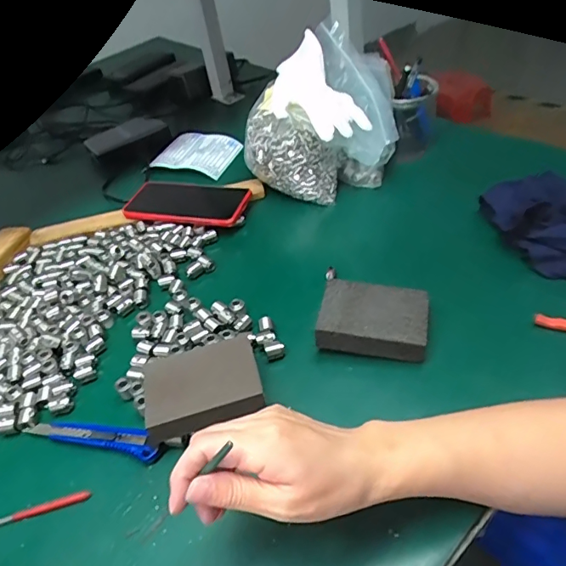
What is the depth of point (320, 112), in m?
0.575
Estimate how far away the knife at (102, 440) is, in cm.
43.5
